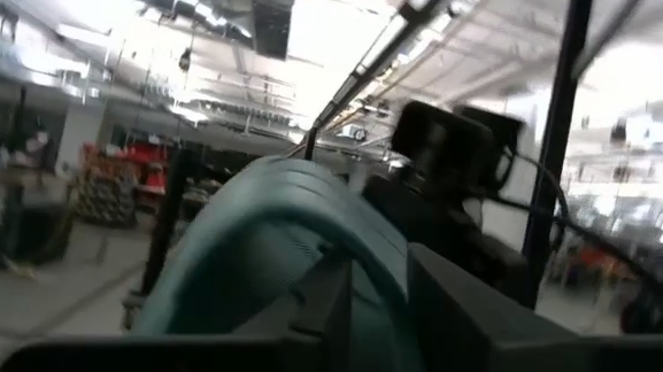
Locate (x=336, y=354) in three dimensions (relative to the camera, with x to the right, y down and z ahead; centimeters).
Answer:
(0.1, 3.2, 7.1)

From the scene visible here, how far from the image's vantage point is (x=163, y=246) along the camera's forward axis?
1007mm

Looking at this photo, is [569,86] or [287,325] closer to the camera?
[287,325]

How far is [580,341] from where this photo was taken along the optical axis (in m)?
0.038

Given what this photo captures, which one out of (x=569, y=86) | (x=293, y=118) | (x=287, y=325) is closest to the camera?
(x=287, y=325)

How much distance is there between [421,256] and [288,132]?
5254 millimetres

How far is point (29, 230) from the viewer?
3.737 metres

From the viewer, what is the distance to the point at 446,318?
0.074 metres

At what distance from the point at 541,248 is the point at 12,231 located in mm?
4671

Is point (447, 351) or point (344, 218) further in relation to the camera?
point (344, 218)

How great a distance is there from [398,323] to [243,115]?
5.361 meters

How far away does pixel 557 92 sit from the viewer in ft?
2.416

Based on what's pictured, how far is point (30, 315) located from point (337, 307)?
3.577m

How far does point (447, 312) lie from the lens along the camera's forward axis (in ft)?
0.240

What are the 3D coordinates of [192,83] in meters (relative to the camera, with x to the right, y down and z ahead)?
(-1.891, -1.399, 5.157)

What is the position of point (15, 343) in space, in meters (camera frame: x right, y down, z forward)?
(-1.978, 0.991, 2.365)

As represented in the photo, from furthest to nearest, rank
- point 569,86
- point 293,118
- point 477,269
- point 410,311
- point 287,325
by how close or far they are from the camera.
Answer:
point 293,118
point 569,86
point 477,269
point 410,311
point 287,325

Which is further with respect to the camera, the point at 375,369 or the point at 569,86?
the point at 569,86

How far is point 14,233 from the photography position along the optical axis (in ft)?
12.145

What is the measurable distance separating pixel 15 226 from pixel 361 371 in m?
4.790

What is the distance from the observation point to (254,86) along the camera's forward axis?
5183mm

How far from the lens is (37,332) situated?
2.538 m

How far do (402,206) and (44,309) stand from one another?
11.646 feet
